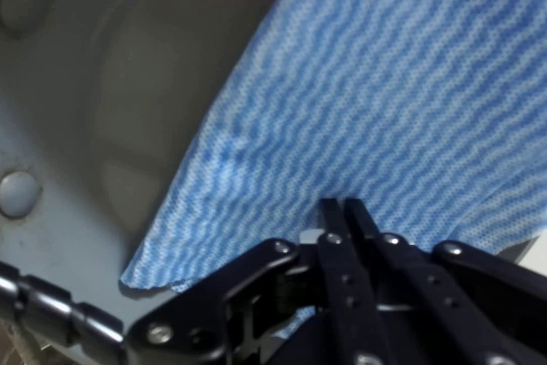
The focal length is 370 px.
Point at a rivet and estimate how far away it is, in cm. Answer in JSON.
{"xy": [18, 194], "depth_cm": 12.0}
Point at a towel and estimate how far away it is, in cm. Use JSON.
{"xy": [402, 117], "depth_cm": 14.0}
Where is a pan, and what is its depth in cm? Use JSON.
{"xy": [59, 121], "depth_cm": 12.8}
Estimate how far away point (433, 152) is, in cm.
14.6
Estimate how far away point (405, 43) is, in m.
0.128
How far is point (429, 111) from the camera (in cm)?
13.9
